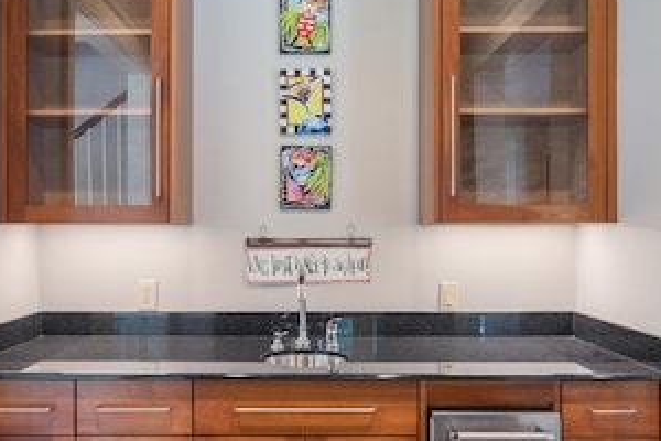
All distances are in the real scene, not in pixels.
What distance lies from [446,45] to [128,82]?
1.08 meters

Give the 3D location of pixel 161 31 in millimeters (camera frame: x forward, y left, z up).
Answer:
(2253, 571, 632)

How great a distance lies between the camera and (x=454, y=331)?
8.63 feet

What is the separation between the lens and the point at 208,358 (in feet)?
7.22

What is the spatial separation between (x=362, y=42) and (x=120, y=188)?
108 centimetres

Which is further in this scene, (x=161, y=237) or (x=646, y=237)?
(x=161, y=237)

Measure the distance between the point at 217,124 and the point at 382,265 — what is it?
842mm

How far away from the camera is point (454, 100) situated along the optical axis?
7.58 feet

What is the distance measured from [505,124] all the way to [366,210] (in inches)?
24.0

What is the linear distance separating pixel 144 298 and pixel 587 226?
67.0 inches

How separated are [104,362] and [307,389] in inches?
25.7

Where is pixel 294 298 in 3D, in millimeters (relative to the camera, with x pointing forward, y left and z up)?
(2626, 148, -304)

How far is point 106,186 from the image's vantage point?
226 cm

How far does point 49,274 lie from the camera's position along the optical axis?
2586mm

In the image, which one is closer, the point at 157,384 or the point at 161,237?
the point at 157,384

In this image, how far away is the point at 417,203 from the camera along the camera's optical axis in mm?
2641

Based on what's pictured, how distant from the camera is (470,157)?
2353 millimetres

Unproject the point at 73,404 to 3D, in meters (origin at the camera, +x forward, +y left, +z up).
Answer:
(1.97, 0.77, -0.55)

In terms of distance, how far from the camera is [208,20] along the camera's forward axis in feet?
8.54

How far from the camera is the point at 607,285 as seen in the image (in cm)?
241

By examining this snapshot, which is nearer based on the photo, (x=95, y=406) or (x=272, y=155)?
(x=95, y=406)
